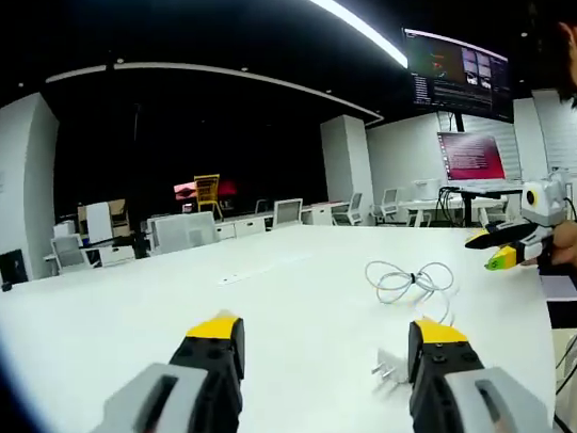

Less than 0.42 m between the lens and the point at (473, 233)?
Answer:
No
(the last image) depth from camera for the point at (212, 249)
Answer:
0.94 m
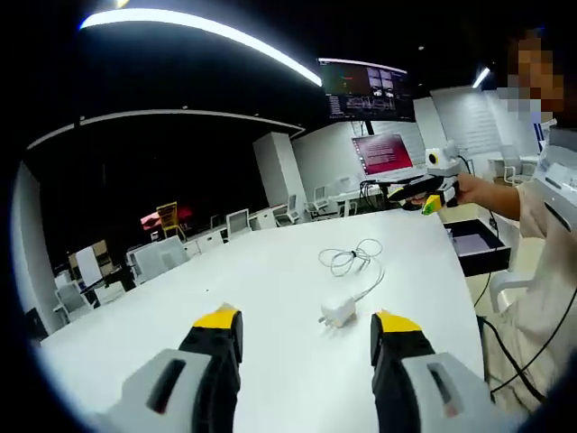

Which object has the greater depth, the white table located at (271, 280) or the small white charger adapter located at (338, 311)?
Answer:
The white table
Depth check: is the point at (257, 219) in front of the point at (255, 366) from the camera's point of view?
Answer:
No
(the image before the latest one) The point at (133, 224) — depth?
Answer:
2.67 m
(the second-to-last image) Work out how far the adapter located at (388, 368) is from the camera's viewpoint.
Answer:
0.16 m
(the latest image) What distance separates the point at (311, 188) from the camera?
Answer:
4.97 m
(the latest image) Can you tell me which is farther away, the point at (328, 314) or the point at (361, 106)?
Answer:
The point at (361, 106)
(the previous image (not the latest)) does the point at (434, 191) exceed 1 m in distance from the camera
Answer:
Yes
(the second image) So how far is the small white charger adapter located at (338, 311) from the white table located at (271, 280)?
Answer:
0.27 m
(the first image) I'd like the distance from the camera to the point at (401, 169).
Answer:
4.15 m
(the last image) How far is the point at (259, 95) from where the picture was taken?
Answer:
2.72 m
